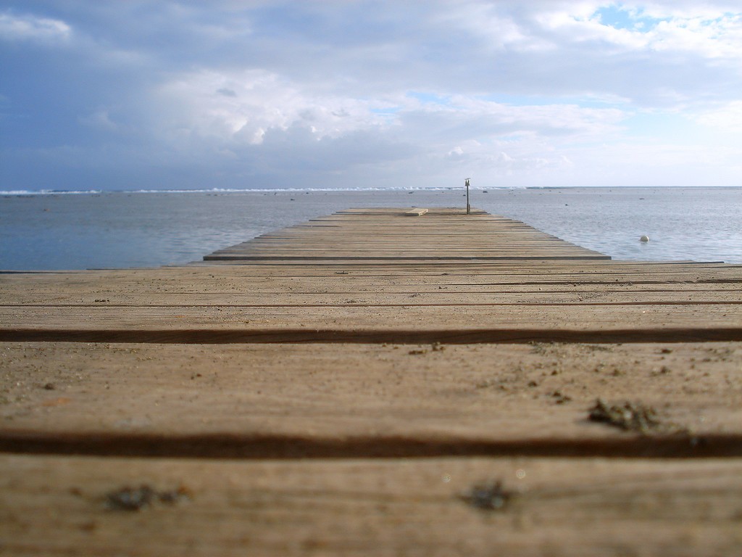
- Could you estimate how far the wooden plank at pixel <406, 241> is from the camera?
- 295.8 centimetres.
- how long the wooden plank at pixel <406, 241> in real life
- 148.0 centimetres.
